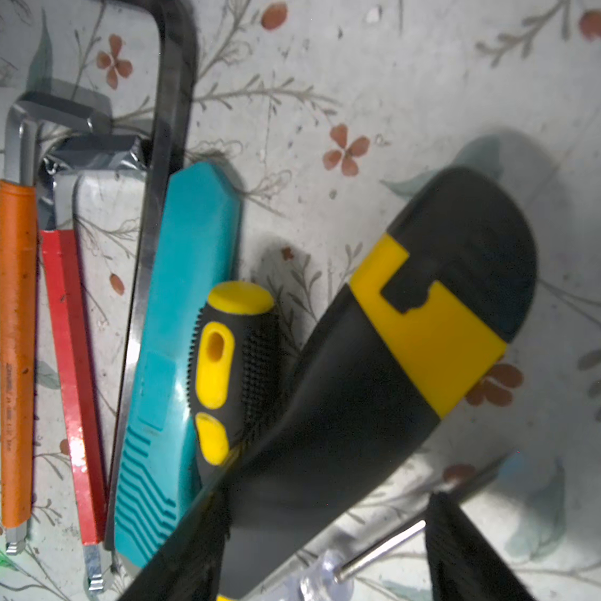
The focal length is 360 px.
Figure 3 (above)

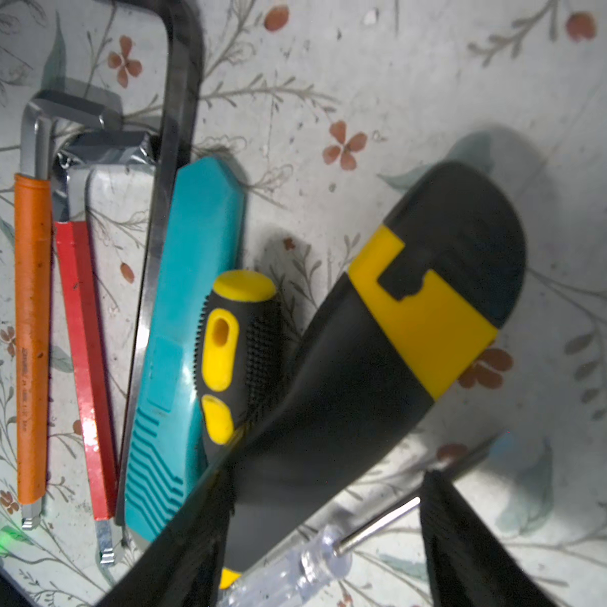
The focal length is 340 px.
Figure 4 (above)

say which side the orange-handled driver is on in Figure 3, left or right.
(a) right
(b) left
b
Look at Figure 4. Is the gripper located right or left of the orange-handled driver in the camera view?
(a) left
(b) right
b
